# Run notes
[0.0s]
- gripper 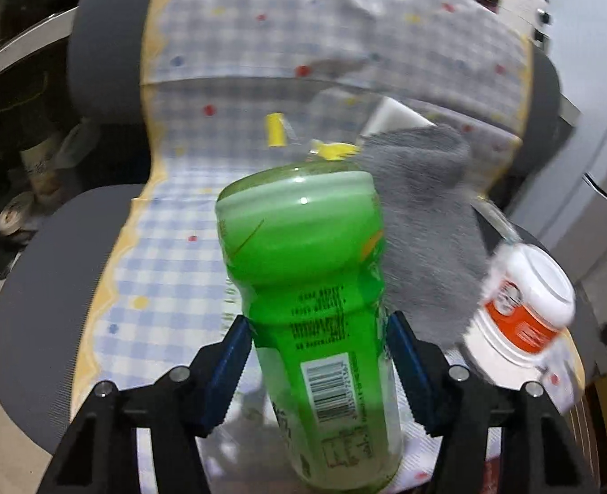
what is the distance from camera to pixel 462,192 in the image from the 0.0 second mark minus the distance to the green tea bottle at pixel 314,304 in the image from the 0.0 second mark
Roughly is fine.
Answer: Approx. 18 cm
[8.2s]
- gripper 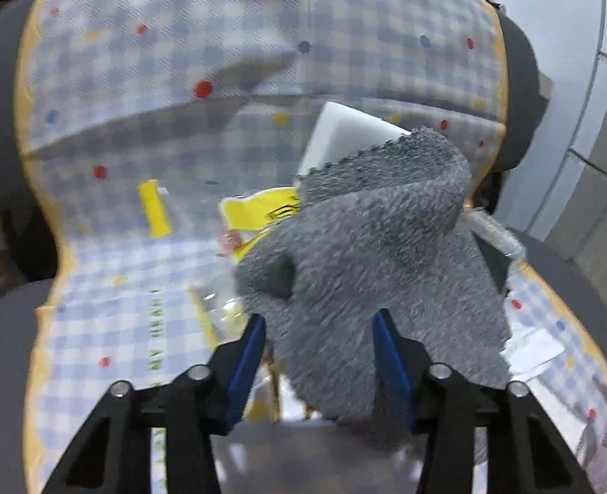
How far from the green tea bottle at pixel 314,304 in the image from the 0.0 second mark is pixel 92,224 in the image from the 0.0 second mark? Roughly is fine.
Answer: Approx. 32 cm
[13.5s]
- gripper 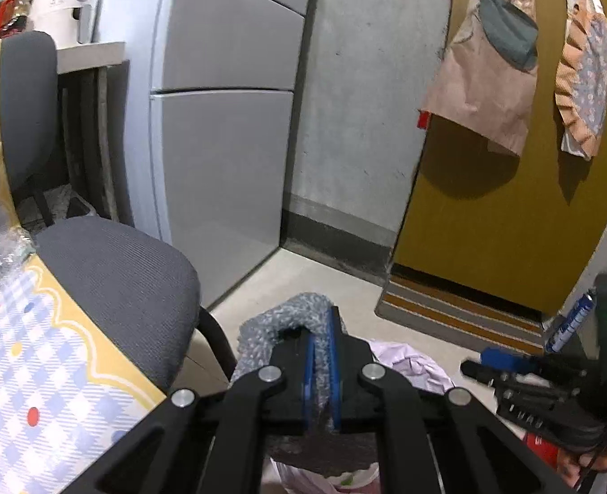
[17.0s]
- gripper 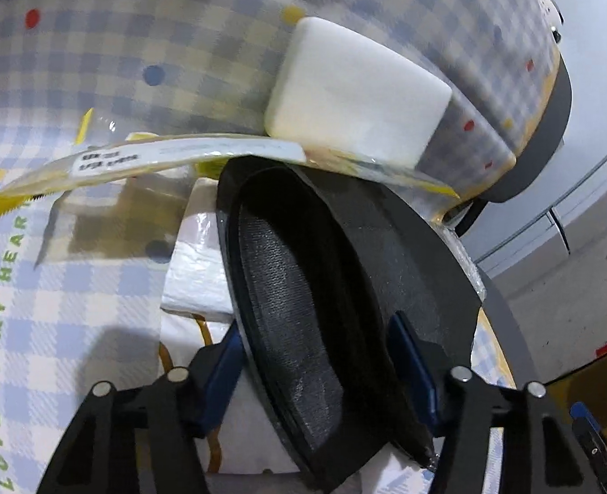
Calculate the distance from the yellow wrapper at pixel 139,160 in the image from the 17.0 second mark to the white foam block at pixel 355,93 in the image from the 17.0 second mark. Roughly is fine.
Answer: Approx. 11 cm
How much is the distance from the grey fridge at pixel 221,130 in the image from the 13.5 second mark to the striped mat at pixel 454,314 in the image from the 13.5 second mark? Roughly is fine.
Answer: Approx. 94 cm
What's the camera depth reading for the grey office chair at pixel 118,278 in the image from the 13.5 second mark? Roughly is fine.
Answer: Approx. 20 cm
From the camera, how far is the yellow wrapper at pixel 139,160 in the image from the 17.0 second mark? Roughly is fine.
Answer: Approx. 8 cm
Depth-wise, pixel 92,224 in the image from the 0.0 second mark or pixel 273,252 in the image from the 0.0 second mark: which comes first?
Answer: Pixel 273,252 in the image from the 0.0 second mark
